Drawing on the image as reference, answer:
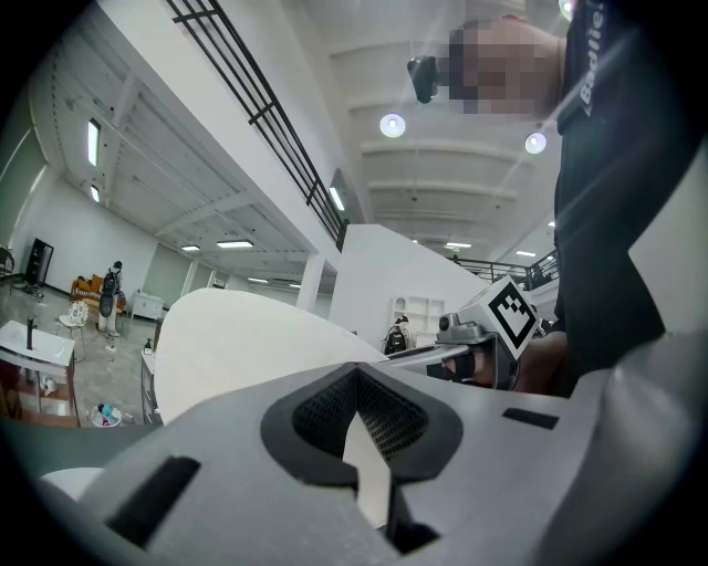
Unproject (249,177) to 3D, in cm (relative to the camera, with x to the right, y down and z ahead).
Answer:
(-109.2, -109.0, 138.7)

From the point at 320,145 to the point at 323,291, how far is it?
4002mm

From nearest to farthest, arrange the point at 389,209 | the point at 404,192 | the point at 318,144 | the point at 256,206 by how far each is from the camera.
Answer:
1. the point at 256,206
2. the point at 318,144
3. the point at 404,192
4. the point at 389,209

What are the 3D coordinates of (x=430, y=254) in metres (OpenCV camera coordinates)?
(1.641, -0.605, 3.419)

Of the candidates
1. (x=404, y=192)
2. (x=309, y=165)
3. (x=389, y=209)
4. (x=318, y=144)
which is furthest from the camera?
(x=389, y=209)

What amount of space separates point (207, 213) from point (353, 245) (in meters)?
3.08

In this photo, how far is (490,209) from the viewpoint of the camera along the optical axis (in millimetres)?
4878

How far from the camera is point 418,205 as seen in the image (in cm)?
568.5

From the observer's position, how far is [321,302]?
5.34 metres

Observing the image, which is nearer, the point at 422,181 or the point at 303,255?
the point at 303,255

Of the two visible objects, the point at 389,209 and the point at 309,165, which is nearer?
the point at 309,165

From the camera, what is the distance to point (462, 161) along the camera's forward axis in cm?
372.2

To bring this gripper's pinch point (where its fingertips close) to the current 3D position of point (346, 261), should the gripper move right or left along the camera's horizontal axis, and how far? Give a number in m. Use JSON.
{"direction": "left", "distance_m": 0.206}

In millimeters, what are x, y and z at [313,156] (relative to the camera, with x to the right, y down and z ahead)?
(-835, -2537, 2831)

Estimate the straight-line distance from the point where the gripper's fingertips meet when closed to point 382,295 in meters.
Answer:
3.31

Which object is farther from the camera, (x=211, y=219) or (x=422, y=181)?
(x=422, y=181)

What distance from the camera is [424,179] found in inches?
183.58

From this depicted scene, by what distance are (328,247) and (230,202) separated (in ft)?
6.18

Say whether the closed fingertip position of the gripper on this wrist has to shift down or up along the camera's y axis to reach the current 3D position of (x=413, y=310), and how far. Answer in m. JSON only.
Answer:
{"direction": "down", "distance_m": 0.472}

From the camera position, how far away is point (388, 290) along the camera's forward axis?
132.89 inches

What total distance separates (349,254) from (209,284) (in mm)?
5826

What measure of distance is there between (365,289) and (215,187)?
3.22 metres

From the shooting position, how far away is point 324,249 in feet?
10.44

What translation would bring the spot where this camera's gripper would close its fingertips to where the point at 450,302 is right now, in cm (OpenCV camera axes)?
(185.1, 33.3, 287.4)

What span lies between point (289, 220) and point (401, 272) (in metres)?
2.37

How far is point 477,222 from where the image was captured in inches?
223.45

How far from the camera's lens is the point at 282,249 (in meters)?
3.76
